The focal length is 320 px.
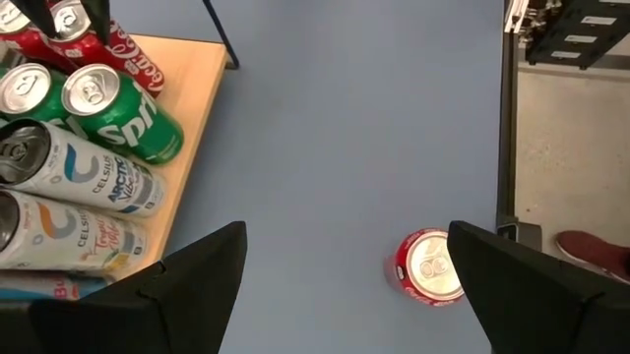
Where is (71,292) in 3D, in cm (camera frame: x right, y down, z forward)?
(-23.2, 10.6, 29.6)

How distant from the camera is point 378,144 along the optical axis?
43.5cm

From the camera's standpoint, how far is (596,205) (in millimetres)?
1118

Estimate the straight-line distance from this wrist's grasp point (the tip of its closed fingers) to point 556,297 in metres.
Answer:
0.060

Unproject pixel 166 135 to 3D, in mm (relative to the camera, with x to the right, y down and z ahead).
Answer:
(-170, -50, 357)

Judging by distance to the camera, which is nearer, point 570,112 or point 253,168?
point 253,168

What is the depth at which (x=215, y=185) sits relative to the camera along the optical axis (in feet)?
1.406

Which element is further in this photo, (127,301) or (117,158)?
(117,158)

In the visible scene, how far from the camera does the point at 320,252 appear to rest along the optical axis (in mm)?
395

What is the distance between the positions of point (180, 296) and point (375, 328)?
346 millimetres

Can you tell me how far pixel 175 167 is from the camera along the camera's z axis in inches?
15.45

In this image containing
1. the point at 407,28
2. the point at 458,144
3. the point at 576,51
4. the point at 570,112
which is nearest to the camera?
the point at 458,144

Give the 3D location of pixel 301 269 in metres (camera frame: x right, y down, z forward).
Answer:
(-0.020, 0.110, 0.390)

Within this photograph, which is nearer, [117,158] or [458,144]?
[117,158]

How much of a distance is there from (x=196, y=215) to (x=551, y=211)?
1.219m

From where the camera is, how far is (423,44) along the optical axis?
0.480 meters

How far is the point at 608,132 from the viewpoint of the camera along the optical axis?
1.197 m

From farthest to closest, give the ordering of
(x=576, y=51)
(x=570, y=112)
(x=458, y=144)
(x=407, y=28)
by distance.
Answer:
(x=570, y=112) > (x=576, y=51) > (x=407, y=28) > (x=458, y=144)

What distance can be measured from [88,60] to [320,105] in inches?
10.90

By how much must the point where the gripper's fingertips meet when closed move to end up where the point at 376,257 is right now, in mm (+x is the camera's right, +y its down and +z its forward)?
(61, 75, 280)

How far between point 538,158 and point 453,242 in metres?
1.338

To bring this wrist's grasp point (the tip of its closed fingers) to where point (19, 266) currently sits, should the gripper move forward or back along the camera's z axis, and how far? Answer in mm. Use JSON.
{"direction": "forward", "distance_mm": 123}

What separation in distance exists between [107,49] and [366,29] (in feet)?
1.161

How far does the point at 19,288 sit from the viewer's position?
257mm

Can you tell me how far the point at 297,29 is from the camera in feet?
1.650

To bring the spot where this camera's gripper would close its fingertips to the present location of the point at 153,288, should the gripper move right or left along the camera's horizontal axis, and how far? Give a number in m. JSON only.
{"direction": "left", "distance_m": 0.042}

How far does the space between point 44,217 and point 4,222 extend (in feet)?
0.070
